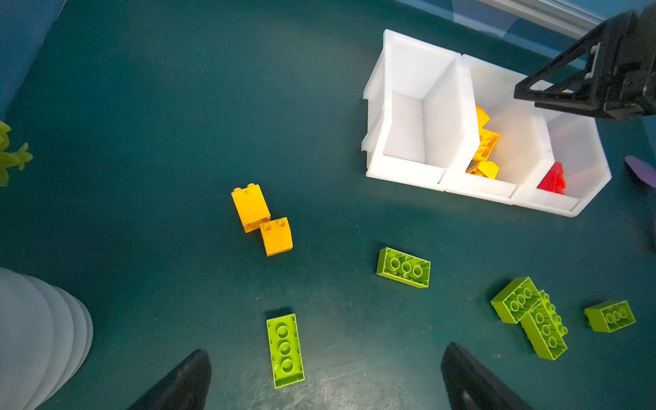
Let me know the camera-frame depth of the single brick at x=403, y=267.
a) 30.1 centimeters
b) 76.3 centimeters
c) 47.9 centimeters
a
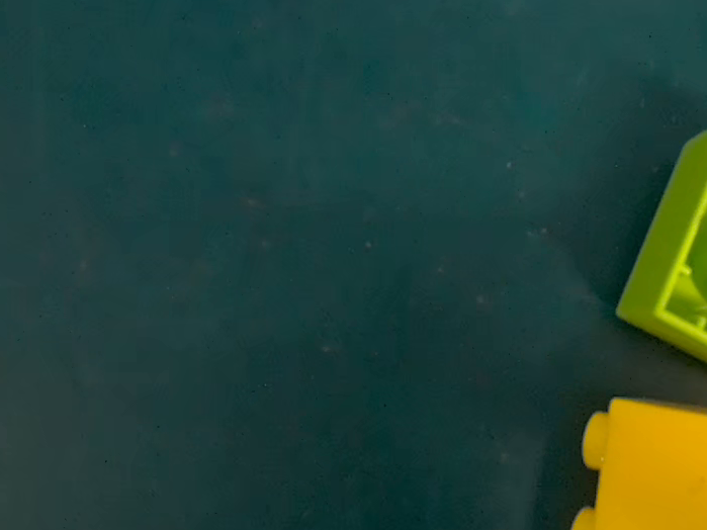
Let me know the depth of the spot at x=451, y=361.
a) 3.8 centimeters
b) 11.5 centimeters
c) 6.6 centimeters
b
